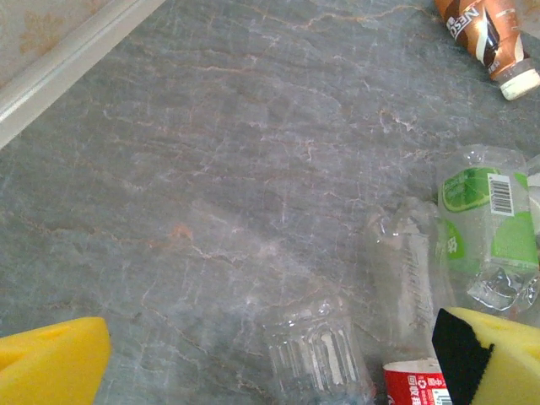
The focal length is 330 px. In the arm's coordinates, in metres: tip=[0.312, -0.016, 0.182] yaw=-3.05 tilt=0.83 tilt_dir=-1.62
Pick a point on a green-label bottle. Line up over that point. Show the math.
Green-label bottle: pixel (489, 224)
Where the gripper would land: (239, 329)
Offset right in the picture ≈ 0.180 m
Offset up in the picture ≈ 0.070 m
Picture right, in the arm's axes = (cos(yaw), sin(yaw)) = (cos(-3.05), sin(-3.05)) = (-0.996, -0.091)
Picture up, in the arm's axes = (-sin(yaw), cos(yaw)) = (0.091, -0.996)
Move = offset right × picture right + offset up × picture up = 0.180 × (-0.996, -0.091) + 0.070 × (0.091, -0.996) = (-0.173, -0.086) m
Target = tip + move = (0.312, -0.016) + (-0.173, -0.086) = (0.139, -0.102) m
Distance to move = √((-0.173)² + (-0.086)²) = 0.193 m
Lined up to begin with (within 0.02 m)? 0.193 ≥ 0.02, so no
